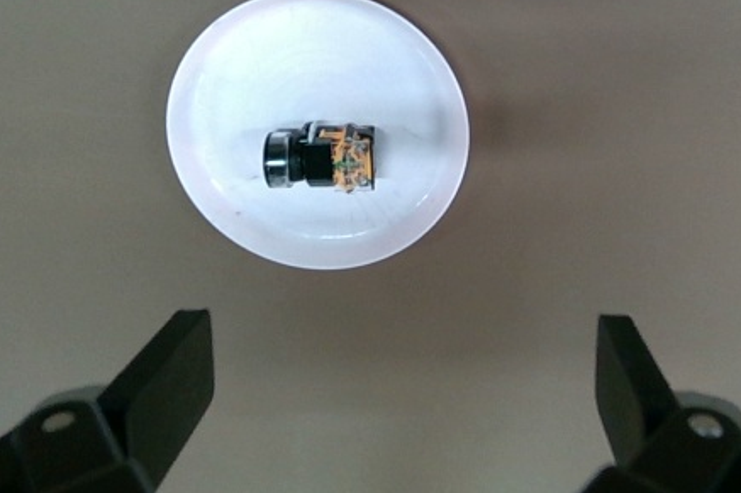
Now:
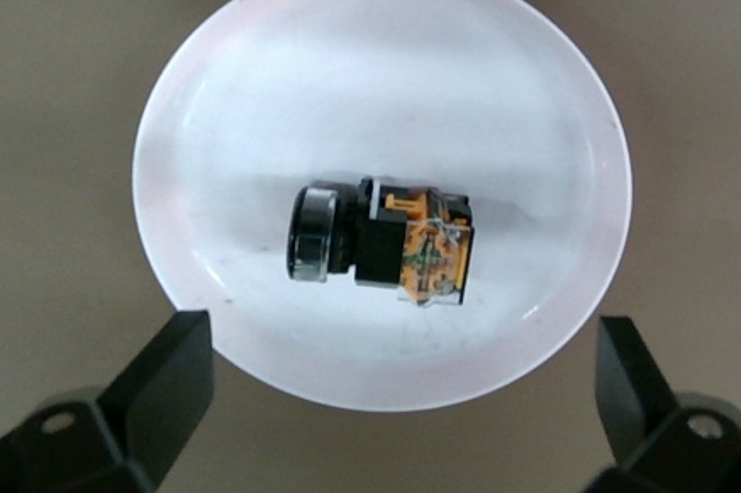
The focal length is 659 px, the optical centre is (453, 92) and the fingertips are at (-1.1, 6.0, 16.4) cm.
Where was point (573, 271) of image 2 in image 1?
[445, 165]
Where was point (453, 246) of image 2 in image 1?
[361, 153]
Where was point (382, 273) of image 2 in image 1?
[322, 175]
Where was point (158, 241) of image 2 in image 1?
[189, 179]
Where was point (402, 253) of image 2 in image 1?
[331, 162]
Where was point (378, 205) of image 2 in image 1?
[314, 136]
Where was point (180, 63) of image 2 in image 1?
[185, 67]
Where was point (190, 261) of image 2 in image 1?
[211, 189]
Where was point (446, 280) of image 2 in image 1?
[362, 175]
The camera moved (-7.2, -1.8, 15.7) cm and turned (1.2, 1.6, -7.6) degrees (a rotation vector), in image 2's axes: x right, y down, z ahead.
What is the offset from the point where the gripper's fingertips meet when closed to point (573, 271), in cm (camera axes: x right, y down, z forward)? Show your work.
In image 1: (445, 165)
Lens distortion: small
Without the rotation = (445, 165) rotated by (-1.2, -1.6, 7.6) degrees = (416, 176)
Parallax in x = 416 - 573 = -157 px
Pixels from centre = 416 - 453 = -37 px
Depth = (focal length * move right - pixels from centre * move ahead) / parallax = (659 * (-7.2) - (-37) * 15.7) / (-157) = (-4744.8 - (-580.9)) / (-157) = -4163.9 / (-157) = 26.5 cm
Right of the camera = (x - centre x) * depth / focal length = (573 - 453) * 26.5 / 659 = 4.8 cm
Down from the camera = (y - centre y) * depth / focal length = (271 - 92) * 26.5 / 659 = 7.2 cm
From the fingertips = (right, down, depth) - fingertips = (4.8, 7.2, 26.5) - (-1.1, 6.0, 16.4) = (5.9, 1.2, 10.1) cm
Would closing now pinch that exact spot? no
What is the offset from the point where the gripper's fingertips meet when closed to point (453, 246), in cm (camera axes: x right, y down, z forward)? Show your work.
In image 1: (361, 153)
Lens distortion: small
Without the rotation = (361, 153) rotated by (-1.2, -1.6, 7.6) degrees = (334, 153)
Parallax in x = 334 - 453 = -119 px
Pixels from centre = 334 - 453 = -119 px
Depth = (focal length * move right - pixels from centre * move ahead) / parallax = (659 * (-7.2) - (-119) * 15.7) / (-119) = (-4744.8 - (-1868.3)) / (-119) = -2876.5 / (-119) = 24.2 cm
Right of the camera = (x - centre x) * depth / focal length = (453 - 453) * 24.2 / 659 = 0.0 cm
Down from the camera = (y - centre y) * depth / focal length = (246 - 92) * 24.2 / 659 = 5.7 cm
From the fingertips = (right, down, depth) - fingertips = (0.0, 5.7, 24.2) - (-1.1, 6.0, 16.4) = (1.1, -0.3, 7.8) cm
Would closing now pinch that exact spot? no
